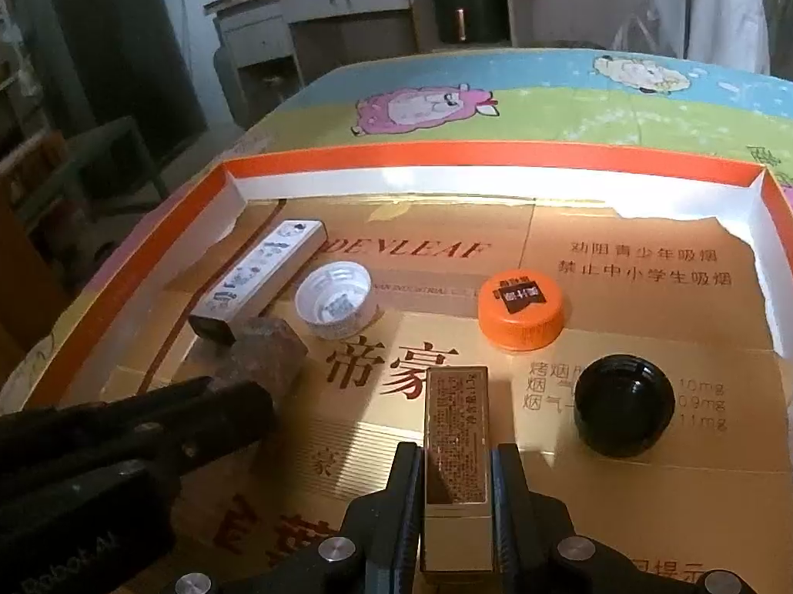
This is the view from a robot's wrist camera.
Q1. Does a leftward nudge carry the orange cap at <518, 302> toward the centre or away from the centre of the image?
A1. toward the centre

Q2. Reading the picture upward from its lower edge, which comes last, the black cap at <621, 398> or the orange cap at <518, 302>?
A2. the orange cap

